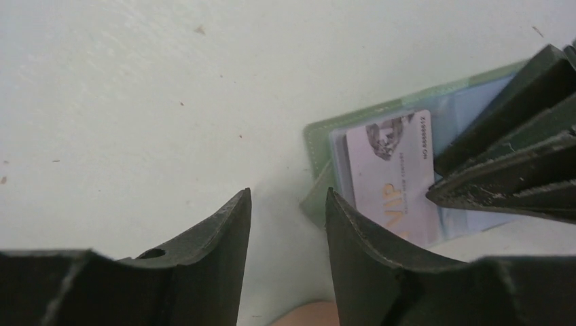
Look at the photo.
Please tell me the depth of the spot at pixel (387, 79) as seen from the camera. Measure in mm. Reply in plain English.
The spot at pixel (387, 79) has a depth from the camera of 164 millimetres.

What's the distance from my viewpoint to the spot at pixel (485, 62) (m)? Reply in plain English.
From the viewpoint of this photo, the spot at pixel (485, 62) is 0.173 metres away.

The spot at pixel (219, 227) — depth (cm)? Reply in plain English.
The camera is separated from the spot at pixel (219, 227) by 9.5 centimetres.

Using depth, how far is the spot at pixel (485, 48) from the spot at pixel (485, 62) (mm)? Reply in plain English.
Going straight from the spot at pixel (485, 48) to the spot at pixel (485, 62) covers 8 millimetres.

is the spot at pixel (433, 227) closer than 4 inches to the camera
No.

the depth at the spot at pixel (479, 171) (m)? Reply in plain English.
Along the camera's viewing axis, the spot at pixel (479, 171) is 0.134 metres out.

